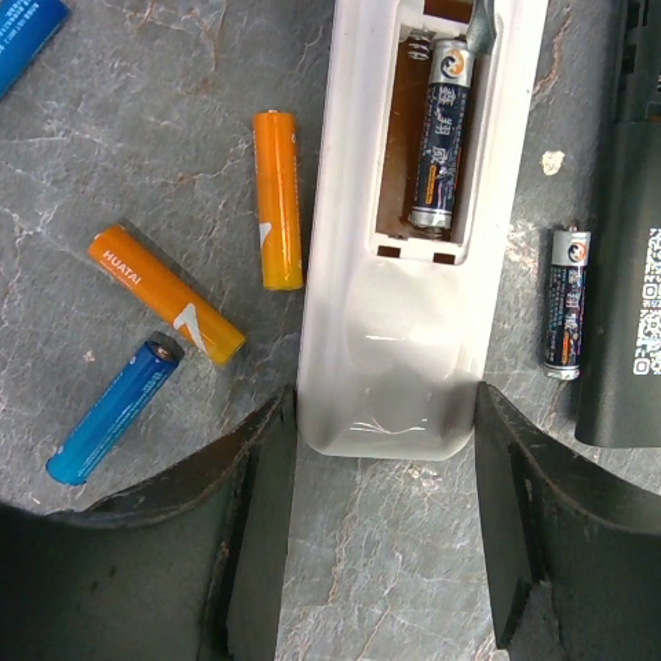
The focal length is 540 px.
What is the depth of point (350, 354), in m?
0.135
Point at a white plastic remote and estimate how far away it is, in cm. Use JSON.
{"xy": [387, 343], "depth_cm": 13.5}
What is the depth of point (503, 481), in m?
0.103
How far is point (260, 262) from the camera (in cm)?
14.4
